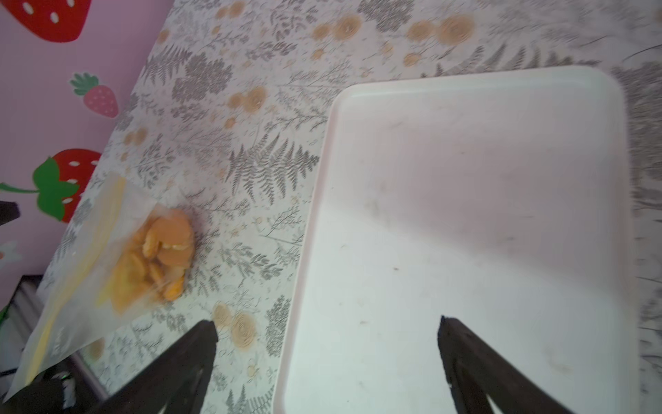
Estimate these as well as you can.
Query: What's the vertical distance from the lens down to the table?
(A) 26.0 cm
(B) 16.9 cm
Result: (A)
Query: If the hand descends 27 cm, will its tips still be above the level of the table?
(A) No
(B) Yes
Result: (A)
